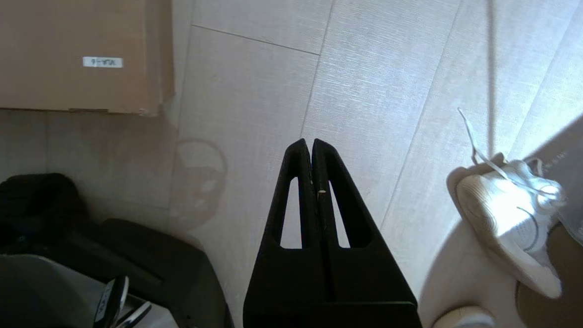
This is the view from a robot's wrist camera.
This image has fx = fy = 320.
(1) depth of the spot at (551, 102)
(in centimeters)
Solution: ~59.2 cm.
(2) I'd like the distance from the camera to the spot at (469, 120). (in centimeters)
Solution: ~58.8 cm.
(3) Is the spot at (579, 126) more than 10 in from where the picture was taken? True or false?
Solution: True.
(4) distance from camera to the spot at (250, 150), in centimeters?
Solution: ~55.7 cm.
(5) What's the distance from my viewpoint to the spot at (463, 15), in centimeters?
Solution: ~52.9 cm.
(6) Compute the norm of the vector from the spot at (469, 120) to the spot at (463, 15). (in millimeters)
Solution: ~181 mm.
